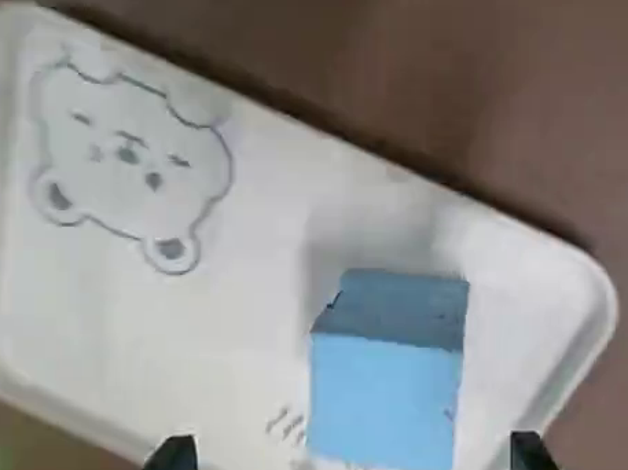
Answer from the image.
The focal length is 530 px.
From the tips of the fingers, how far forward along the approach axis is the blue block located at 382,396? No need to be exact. 5 cm
